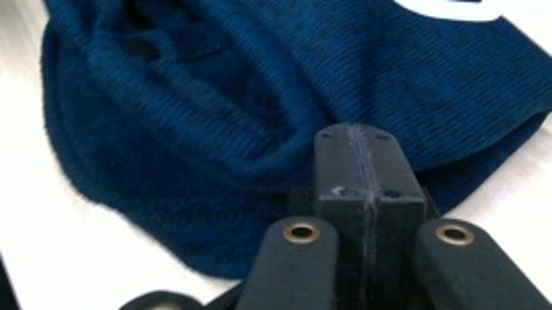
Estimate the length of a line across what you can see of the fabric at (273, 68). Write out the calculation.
True size ≈ 19.6 cm
Edge pixels: (53, 140), (481, 0)
Apparent size = √((481 - 53)² + (140 - 0)²) = 450 px
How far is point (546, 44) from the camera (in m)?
0.224
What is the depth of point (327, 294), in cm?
5.9
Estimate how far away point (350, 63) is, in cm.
15.8
